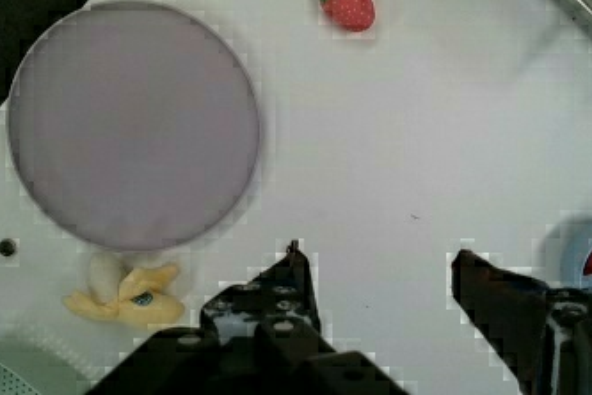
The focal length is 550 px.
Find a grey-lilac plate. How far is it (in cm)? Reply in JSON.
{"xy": [134, 125], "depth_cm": 49.0}
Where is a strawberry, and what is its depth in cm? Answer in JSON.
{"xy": [347, 0], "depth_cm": 49.6}
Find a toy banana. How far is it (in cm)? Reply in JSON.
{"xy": [125, 292], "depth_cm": 49.5}
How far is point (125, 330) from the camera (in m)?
0.506
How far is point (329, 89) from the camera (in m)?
0.515
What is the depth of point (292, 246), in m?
0.509
